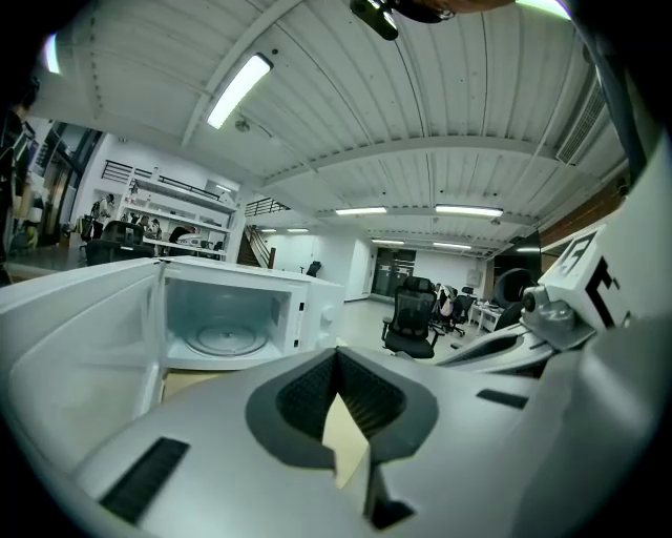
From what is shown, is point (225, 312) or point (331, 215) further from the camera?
point (331, 215)

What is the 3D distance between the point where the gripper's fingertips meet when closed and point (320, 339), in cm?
31.7

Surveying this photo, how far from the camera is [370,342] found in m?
2.731

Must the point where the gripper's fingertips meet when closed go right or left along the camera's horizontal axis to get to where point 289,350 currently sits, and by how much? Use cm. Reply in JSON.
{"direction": "left", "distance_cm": 13.0}

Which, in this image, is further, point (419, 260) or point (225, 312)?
point (419, 260)

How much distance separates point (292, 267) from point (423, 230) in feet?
16.214

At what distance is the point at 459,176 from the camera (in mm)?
2010

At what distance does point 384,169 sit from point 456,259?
458.5cm

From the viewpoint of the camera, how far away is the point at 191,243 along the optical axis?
214.1 cm

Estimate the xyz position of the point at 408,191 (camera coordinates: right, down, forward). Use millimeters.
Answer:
(1578, -1625, 3009)

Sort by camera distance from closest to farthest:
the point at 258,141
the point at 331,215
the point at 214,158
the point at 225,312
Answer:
the point at 225,312
the point at 258,141
the point at 214,158
the point at 331,215

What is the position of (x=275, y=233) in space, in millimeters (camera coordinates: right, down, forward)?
(-2483, -1448, 6388)

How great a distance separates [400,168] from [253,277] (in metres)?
2.962

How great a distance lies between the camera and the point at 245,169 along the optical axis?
2.922m

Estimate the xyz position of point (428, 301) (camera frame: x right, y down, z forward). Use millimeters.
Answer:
(1140, 399, 1738)

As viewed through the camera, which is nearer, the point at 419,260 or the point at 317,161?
the point at 317,161

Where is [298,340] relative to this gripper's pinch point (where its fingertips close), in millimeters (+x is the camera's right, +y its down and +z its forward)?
(-105, 144, 292)

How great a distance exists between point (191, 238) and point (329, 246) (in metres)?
4.199

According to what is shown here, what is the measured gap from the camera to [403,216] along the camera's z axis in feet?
13.925

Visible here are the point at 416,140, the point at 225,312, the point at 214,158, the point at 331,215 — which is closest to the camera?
the point at 225,312

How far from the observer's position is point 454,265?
5001 mm

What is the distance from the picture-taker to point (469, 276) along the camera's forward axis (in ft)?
15.609

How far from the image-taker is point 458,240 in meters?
4.514

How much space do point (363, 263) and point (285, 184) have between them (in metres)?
3.632

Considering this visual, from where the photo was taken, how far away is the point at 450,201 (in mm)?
2820

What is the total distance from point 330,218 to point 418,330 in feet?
13.590

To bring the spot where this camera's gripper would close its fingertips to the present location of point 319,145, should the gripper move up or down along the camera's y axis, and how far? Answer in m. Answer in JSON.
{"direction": "up", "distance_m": 1.993}
